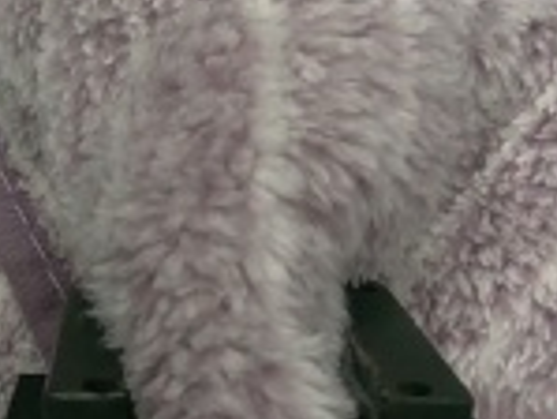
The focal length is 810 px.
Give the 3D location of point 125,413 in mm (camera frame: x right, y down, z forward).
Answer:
(-14, 19, 72)

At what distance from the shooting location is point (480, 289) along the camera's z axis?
9.6 centimetres

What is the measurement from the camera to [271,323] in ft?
0.240

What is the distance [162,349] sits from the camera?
73mm

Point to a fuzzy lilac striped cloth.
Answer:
[285,121]

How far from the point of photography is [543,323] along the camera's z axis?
9.7 cm

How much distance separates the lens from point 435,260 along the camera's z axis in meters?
0.097

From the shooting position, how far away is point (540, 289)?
97mm

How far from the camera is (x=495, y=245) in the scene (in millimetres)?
98

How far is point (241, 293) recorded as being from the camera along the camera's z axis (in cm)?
7.5
